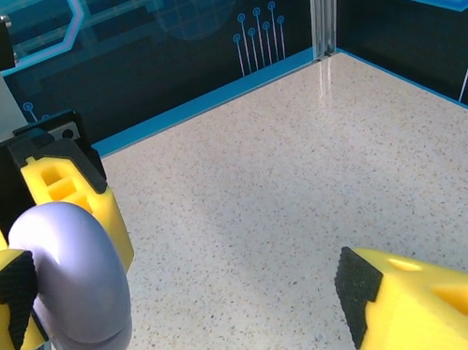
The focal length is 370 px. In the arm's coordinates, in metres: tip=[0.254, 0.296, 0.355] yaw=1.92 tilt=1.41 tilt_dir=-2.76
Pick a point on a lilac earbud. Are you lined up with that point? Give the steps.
Lilac earbud: at (82, 305)
Going straight down, the gripper lands: below the image
Gap right in the image ≈ -0.027 m
Gap up in the image ≈ -0.007 m, after correcting for the viewing angle (in raw pixels, the point is above the landing spot)
Image right, in the arm's axes = (cos(yaw), sin(yaw)) = (cos(1.92), sin(1.92)) = (-0.342, 0.940)
Image up, in the arm's axes = (-sin(yaw), cos(yaw)) = (-0.940, -0.342)
Move = gap right × image right + gap up × image up = -0.027 × (-0.342, 0.940) + (-0.007) × (-0.940, -0.342) = (0.016, -0.023) m
Target = tip + move = (0.254, 0.296) + (0.016, -0.023) = (0.270, 0.273) m
Length of the move = √(0.016² + (-0.023)²) = 0.028 m
Lined up (within 0.02 m)? 0.028 ≥ 0.02, so no
